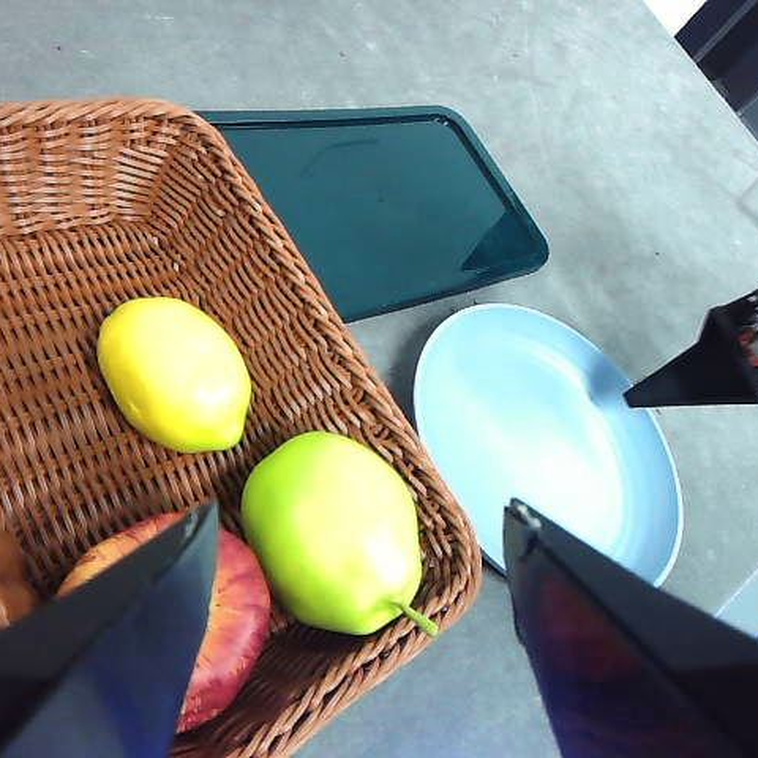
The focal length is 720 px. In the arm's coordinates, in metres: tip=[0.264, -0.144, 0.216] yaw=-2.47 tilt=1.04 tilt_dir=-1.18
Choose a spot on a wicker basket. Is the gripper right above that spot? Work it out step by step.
Wicker basket: pixel (37, 176)
Going straight down, the gripper lands at: (147, 721)
Error right in the picture ≈ -0.099 m
Error up in the picture ≈ 0.226 m
Picture right, in the arm's axes = (cos(yaw), sin(yaw)) = (cos(-2.47), sin(-2.47)) = (-0.783, -0.622)
Picture up, in the arm's axes = (-sin(yaw), cos(yaw)) = (0.622, -0.783)
Move = error right × picture right + error up × picture up = -0.099 × (-0.783, -0.622) + 0.226 × (0.622, -0.783) = (0.218, -0.115) m
New position = tip + move = (0.264, -0.144) + (0.218, -0.115) = (0.482, -0.259) m
Distance to move = √(0.218² + (-0.115)²) = 0.246 m
Lined up (within 0.02 m)? 0.246 ≥ 0.02, so no
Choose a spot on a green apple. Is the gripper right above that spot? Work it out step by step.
Green apple: pixel (332, 532)
Going straight down, the gripper lands at: (147, 721)
Error right in the picture ≈ 0.045 m
Error up in the picture ≈ 0.056 m
Picture right, in the arm's axes = (cos(yaw), sin(yaw)) = (cos(-2.47), sin(-2.47)) = (-0.783, -0.622)
Picture up, in the arm's axes = (-sin(yaw), cos(yaw)) = (0.622, -0.783)
Move = error right × picture right + error up × picture up = 0.045 × (-0.783, -0.622) + 0.056 × (0.622, -0.783) = (0.000, -0.072) m
New position = tip + move = (0.264, -0.144) + (0.000, -0.072) = (0.264, -0.216) m
Distance to move = √(0.000² + (-0.072)²) = 0.072 m
Lined up (within 0.02 m)? 0.072 ≥ 0.02, so no
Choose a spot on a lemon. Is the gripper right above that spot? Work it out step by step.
Lemon: pixel (174, 375)
Going straight down, the gripper lands at: (147, 721)
Error right in the picture ≈ -0.022 m (measured in the arm's xy plane; from this camera angle, the point appears right of the landing spot)
Error up in the picture ≈ 0.118 m
Picture right, in the arm's axes = (cos(yaw), sin(yaw)) = (cos(-2.47), sin(-2.47)) = (-0.783, -0.622)
Picture up, in the arm's axes = (-sin(yaw), cos(yaw)) = (0.622, -0.783)
Move = error right × picture right + error up × picture up = -0.022 × (-0.783, -0.622) + 0.118 × (0.622, -0.783) = (0.091, -0.079) m
New position = tip + move = (0.264, -0.144) + (0.091, -0.079) = (0.355, -0.223) m
Distance to move = √(0.091² + (-0.079)²) = 0.121 m
Lined up (within 0.02 m)? 0.121 ≥ 0.02, so no
